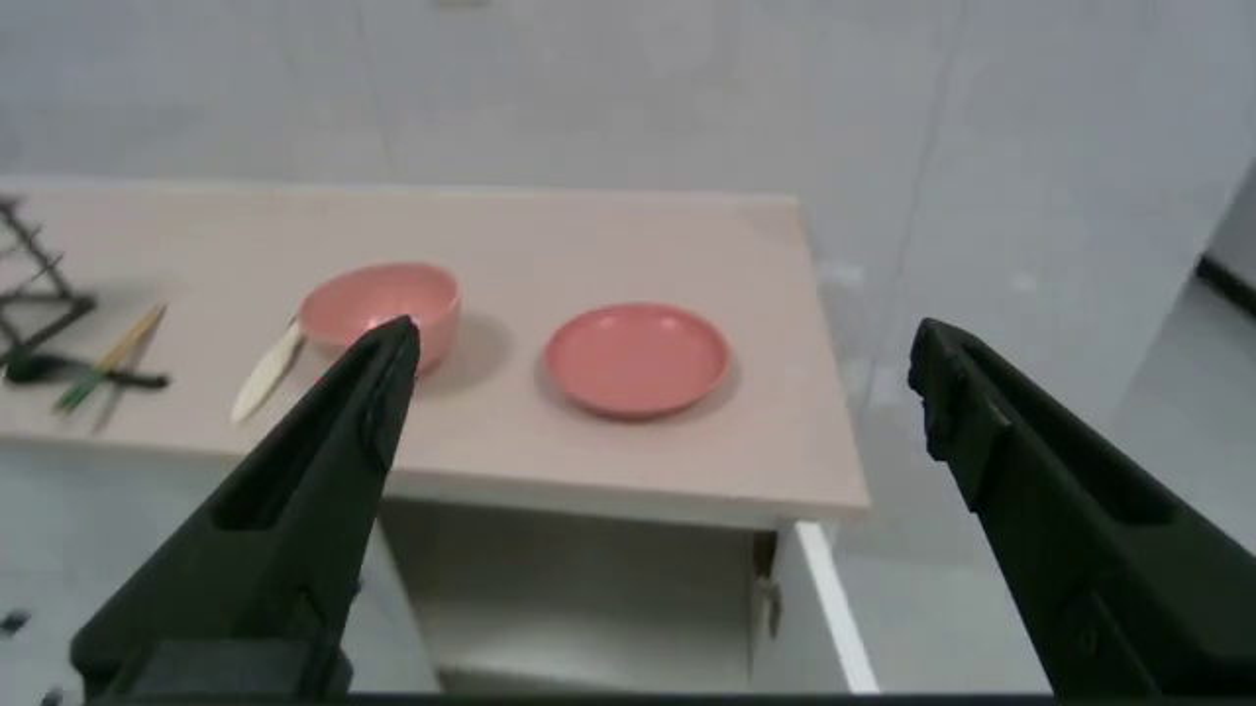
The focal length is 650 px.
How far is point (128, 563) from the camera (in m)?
0.675
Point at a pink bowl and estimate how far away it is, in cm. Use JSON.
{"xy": [381, 293], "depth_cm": 63.4}
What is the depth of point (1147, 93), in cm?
78.4
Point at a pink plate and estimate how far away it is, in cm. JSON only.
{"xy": [638, 355], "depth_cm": 61.5}
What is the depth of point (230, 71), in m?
0.938
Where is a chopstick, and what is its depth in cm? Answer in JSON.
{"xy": [124, 346], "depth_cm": 64.1}
